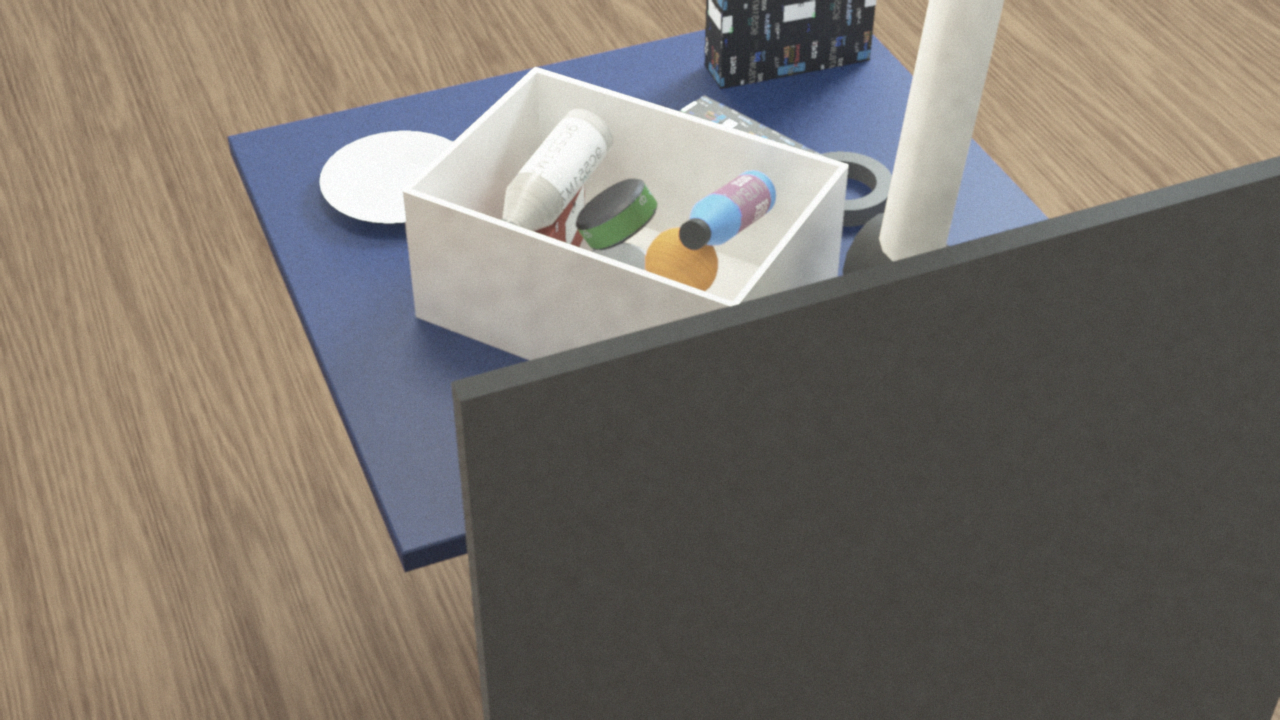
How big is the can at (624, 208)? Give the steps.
True size ≈ 8.2 cm
Endpoints: (583, 236), (650, 192)
Size in the image = √((650 - 583)² + (236 - 192)²) = 80 px
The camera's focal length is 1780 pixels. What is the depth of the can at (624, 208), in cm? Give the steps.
Depth = focal length × true size / size in the image = 1780 × 8.2 / 80 = 182.4 cm
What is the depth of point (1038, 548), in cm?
153.0
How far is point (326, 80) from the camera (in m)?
3.695
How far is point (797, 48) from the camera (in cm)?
225.6
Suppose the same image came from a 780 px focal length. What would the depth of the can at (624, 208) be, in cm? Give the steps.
Depth = focal length × true size / size in the image = 780 × 8.2 / 80 = 79.9 cm
